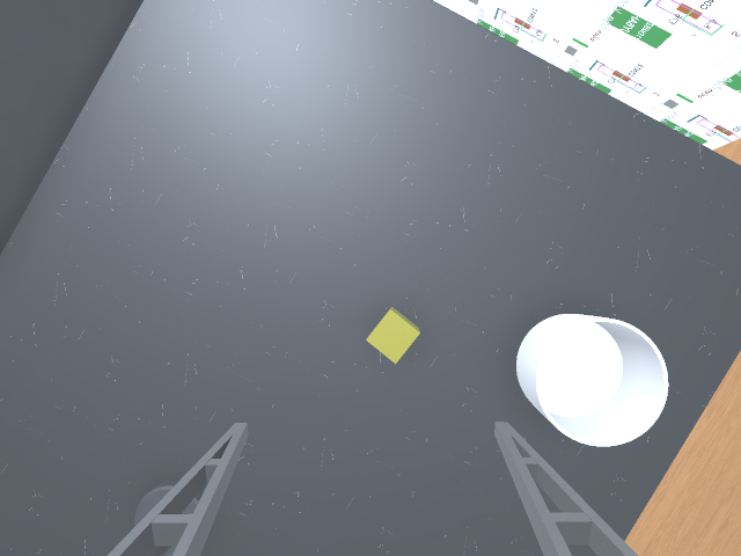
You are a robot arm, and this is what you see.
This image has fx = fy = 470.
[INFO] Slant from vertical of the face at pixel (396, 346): 90 degrees
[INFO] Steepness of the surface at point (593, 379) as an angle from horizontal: 0 degrees
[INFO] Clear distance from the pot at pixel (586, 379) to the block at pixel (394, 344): 12.0 centimeters
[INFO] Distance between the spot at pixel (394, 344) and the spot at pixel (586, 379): 23.5 centimeters
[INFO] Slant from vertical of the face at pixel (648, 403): 0 degrees
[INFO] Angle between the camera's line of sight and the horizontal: 86 degrees
